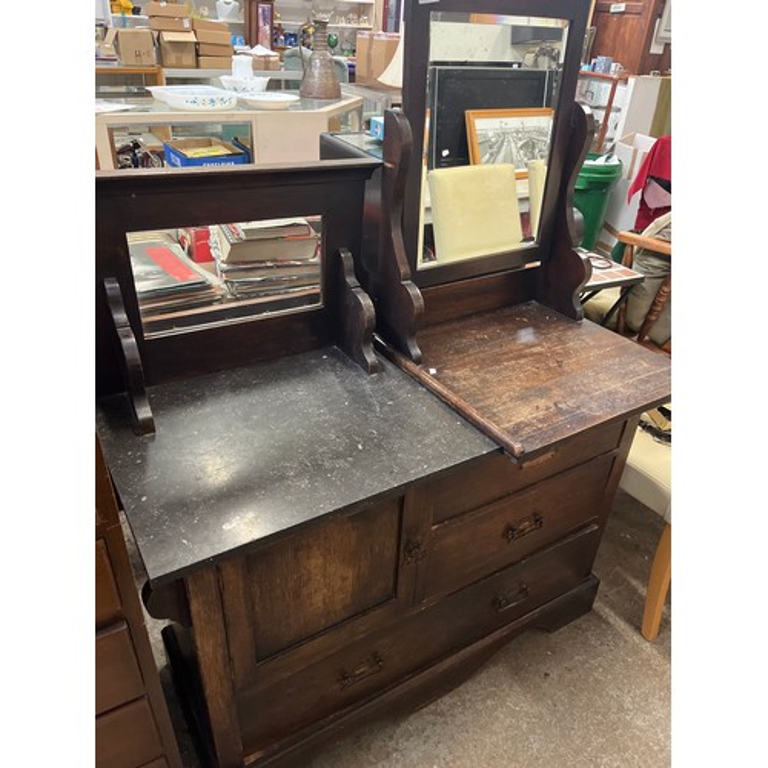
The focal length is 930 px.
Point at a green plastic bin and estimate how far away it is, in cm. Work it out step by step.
Pixel: (595, 194)
Edge pixels: (585, 248), (601, 155)
Size in pixels = sqrt((601 - 585)**2 + (248 - 155)**2) = 94 px
True size ~ 37.2 cm
Depth = focal length * true size / size in pixels = 930 * 37.2 / 94 = 368.0 cm
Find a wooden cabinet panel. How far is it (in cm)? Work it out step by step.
Pixel: (410, 645)
Edge pixels: (241, 731), (598, 541)
Size in pixels = sqrt((598 - 241)**2 + (731 - 541)**2) = 404 px
True size ~ 84.5 cm
Depth = focal length * true size / size in pixels = 930 * 84.5 / 404 = 194.5 cm
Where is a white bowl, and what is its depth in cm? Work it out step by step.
Pixel: (194, 97)
Edge pixels: (148, 89), (237, 102)
Size in pixels = sqrt((237 - 148)**2 + (102 - 89)**2) = 90 px
True size ~ 26.9 cm
Depth = focal length * true size / size in pixels = 930 * 26.9 / 90 = 278.0 cm
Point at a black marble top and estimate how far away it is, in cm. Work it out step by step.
Pixel: (272, 452)
Edge pixels: (115, 486), (453, 412)
Size in pixels = sqrt((453 - 115)**2 + (486 - 412)**2) = 346 px
True size ~ 62.0 cm
Depth = focal length * true size / size in pixels = 930 * 62.0 / 346 = 166.6 cm
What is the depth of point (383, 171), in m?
1.760
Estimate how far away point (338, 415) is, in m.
1.733
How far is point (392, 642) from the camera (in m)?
1.911
